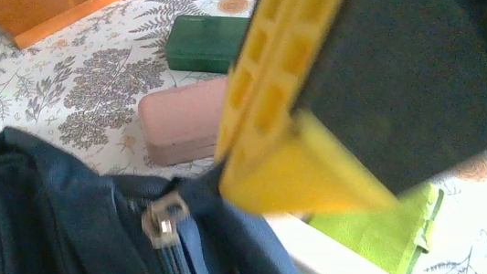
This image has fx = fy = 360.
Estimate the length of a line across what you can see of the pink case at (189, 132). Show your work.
Real span ≈ 7.1 cm
Edges: (180, 86), (195, 159)
Span in pixels = √((195 - 180)² + (159 - 86)²) = 75 px
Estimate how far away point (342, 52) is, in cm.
6.2
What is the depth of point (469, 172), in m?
0.296
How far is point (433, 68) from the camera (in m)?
0.065
